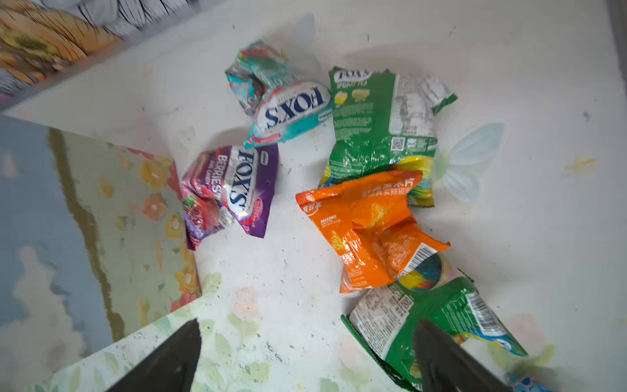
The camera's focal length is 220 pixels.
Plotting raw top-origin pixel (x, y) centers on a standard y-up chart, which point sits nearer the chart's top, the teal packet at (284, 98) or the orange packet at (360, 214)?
the orange packet
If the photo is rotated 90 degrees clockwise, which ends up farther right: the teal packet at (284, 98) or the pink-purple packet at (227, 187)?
the teal packet
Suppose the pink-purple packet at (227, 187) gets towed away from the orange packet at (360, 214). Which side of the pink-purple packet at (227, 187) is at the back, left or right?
right
